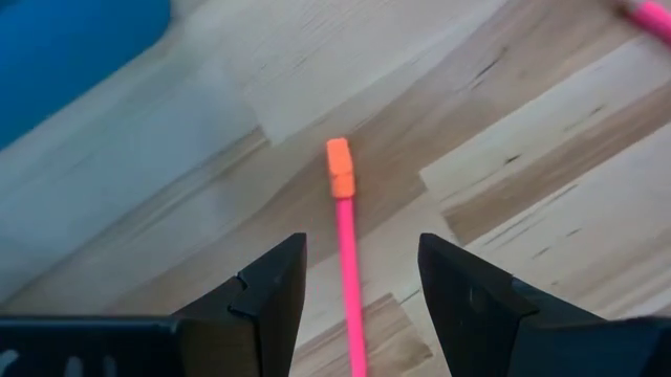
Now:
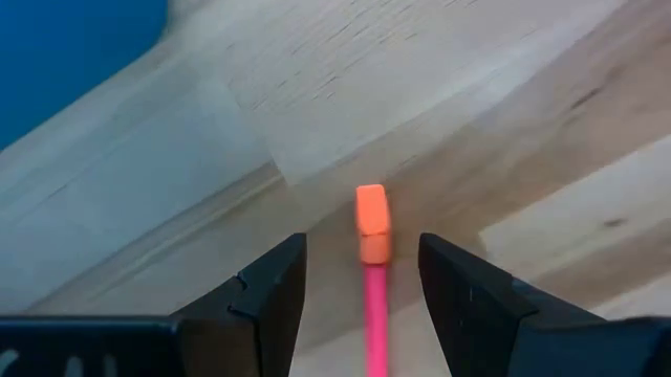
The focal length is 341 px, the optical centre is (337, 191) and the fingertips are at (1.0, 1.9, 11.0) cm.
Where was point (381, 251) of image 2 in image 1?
[347, 188]
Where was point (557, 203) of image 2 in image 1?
[473, 146]
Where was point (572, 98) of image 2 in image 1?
[478, 69]
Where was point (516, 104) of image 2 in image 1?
[438, 76]
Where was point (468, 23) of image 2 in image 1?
[402, 16]
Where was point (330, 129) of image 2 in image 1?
[304, 99]
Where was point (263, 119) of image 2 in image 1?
[251, 95]
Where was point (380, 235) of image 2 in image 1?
[346, 175]
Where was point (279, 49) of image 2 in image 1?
[261, 39]
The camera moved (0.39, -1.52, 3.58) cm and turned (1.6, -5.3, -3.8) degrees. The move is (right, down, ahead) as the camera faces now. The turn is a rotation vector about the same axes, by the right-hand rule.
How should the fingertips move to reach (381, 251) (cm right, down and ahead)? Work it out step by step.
Same point in image 1: (347, 188)
Lens distortion: small
Corrected for the turn = (347, 188) rotated by (-1.6, 5.3, 3.8) degrees = (379, 199)
Shift in y = 199 - 251 = -52 px
Pixels from centre = 199 - 191 = 8 px
Depth = (focal length * move down - pixels from centre * move ahead) / shift = (341 * (-1.52) - 8 * 3.58) / (-52) = (-518.32 - 28.64) / (-52) = -546.96 / (-52) = 10.5 cm
Right of the camera = (x - centre x) * depth / focal length = (381 - 337) * 10.5 / 341 = 1.4 cm
Down from the camera = (y - centre y) * depth / focal length = (251 - 191) * 10.5 / 341 = 1.8 cm
From the fingertips = (right, down, depth) - fingertips = (1.4, 1.8, 10.5) - (1.0, 1.9, 11.0) = (0.4, -0.1, -0.5) cm
Between the fingers? yes
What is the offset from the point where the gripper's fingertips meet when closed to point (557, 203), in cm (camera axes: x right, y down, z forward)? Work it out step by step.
Same point in image 1: (473, 146)
Lens distortion: small
Corrected for the turn = (473, 146) rotated by (-1.6, 5.3, 3.8) degrees = (513, 164)
Shift in x = 513 - 557 = -44 px
Pixels from centre = 513 - 337 = 176 px
Depth = (focal length * move right - pixels from centre * move ahead) / shift = (341 * 0.39 - 176 * 3.58) / (-44) = (132.99 - 630.08) / (-44) = -497.09 / (-44) = 11.3 cm
Right of the camera = (x - centre x) * depth / focal length = (557 - 337) * 11.3 / 341 = 7.3 cm
Down from the camera = (y - centre y) * depth / focal length = (203 - 191) * 11.3 / 341 = 0.4 cm
From the fingertips = (right, down, depth) - fingertips = (7.3, 0.4, 11.3) - (1.0, 1.9, 11.0) = (6.3, -1.5, 0.3) cm
Between the fingers? no
